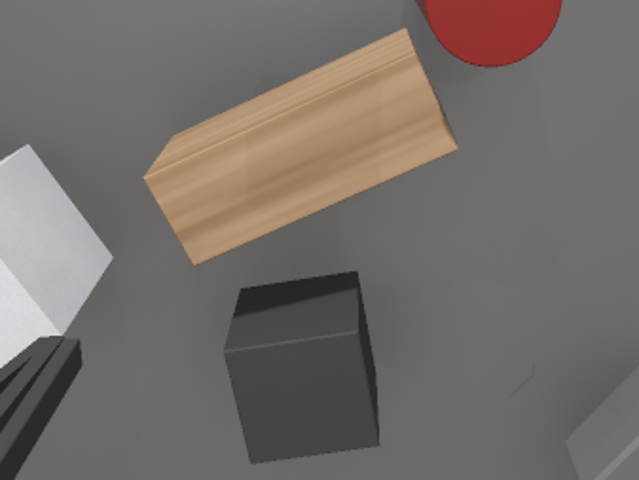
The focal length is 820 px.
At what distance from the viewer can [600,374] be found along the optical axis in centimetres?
29.3

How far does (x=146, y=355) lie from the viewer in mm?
296

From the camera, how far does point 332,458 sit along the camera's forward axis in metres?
0.311

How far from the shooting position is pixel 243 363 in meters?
0.249

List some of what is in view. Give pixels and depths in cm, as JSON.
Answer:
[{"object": "cube", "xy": [304, 369], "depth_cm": 24.9}, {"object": "block", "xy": [300, 148], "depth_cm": 22.1}]

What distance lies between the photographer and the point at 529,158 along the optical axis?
10.31 inches
